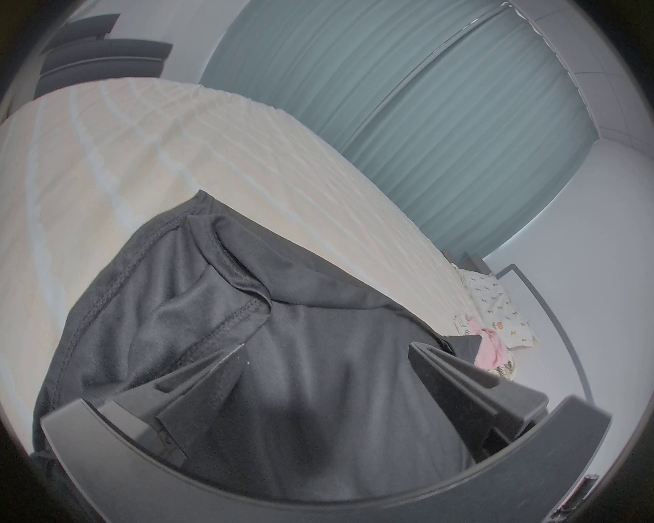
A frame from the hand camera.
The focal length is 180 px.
* **viewer distance to the spot at (459,347):** 0.28 metres
* **viewer distance to the spot at (221,273):** 0.12 metres
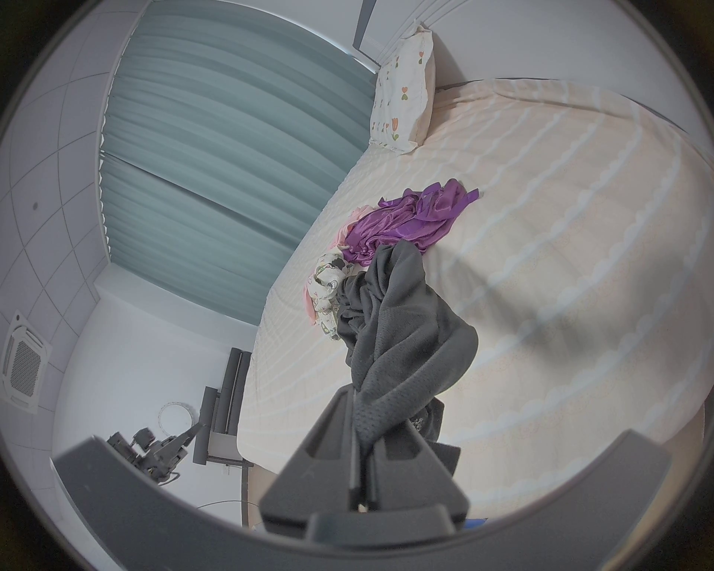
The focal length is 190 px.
* **viewer distance to the spot at (469,233):** 0.28 metres
* **viewer distance to the spot at (245,315):** 2.67 metres
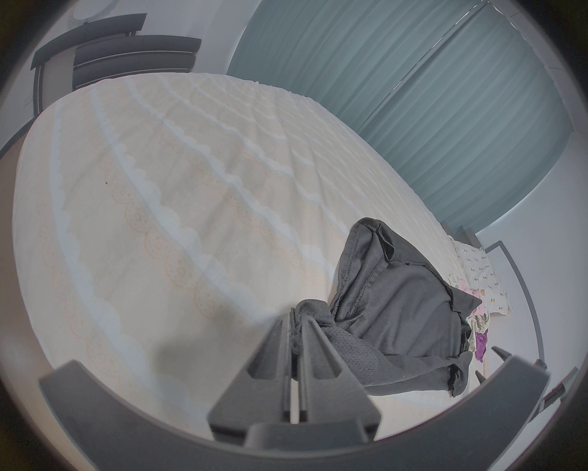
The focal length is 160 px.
* **viewer distance to the spot at (225,284):** 0.10 metres
* **viewer distance to the spot at (272,209):** 0.16 metres
